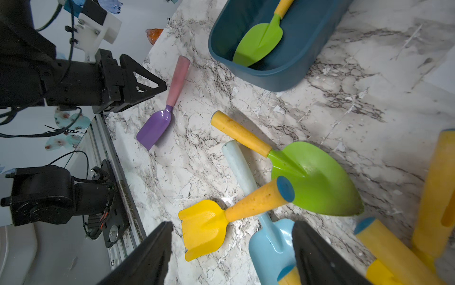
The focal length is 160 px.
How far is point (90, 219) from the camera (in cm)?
37.7
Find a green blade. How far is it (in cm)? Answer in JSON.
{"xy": [259, 40], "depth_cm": 27.2}
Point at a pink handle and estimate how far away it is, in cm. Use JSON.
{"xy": [182, 66], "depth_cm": 33.4}
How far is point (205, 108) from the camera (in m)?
0.315
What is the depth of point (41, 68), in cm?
17.3
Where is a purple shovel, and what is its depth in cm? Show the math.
Location: (157, 124)
Edge pixels: (144, 146), (190, 61)
Apparent size = √((190 − 144)² + (146 − 61)²) = 97 px
Real size ≈ 19.7 cm
Depth = focal length × real size ÷ apparent size = 160 × 19.7 ÷ 97 = 32.5 cm
